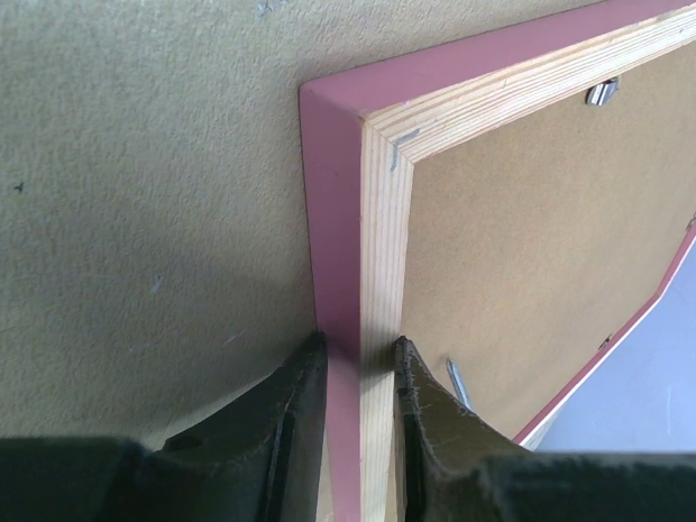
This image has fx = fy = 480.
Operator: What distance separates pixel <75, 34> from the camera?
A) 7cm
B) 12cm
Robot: A
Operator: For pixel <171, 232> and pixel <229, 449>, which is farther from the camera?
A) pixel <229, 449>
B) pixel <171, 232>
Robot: B
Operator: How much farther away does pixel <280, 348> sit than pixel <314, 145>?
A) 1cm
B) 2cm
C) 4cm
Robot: C
